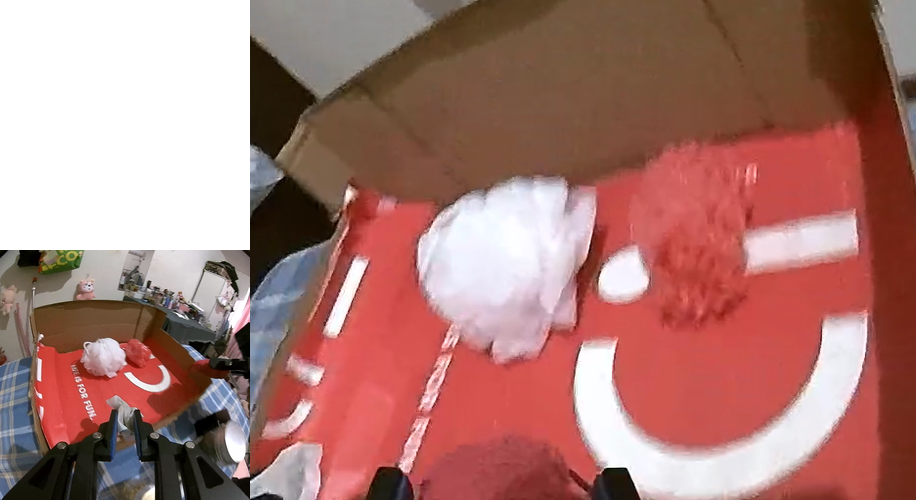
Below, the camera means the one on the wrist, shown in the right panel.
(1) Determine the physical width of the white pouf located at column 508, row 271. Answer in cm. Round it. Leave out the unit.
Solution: 8
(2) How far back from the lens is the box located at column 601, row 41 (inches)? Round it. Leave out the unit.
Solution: 11
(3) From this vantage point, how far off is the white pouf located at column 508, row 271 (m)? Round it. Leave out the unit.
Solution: 0.28
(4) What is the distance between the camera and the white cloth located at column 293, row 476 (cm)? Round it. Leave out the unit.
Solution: 25
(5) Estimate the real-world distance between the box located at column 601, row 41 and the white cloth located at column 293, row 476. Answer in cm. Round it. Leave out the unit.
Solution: 25
